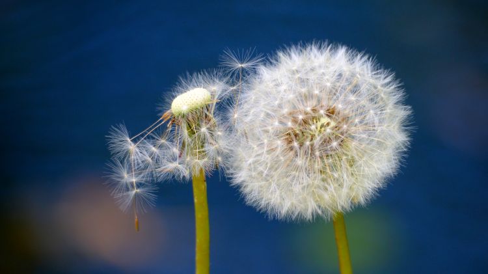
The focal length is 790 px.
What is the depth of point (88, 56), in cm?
22.9
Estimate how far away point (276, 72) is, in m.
0.198
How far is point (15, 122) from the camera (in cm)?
22.8
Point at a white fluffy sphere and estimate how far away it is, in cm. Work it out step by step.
Position in the image: (317, 133)
Endpoints: (243, 194), (390, 73)
Size in the image = sqrt((390 - 243)^2 + (194 - 73)^2) = 190 px
Actual size: about 4.6 cm
Distance = focal length * actual size / size in the image = 790 * 4.6 / 190 = 19.1 cm
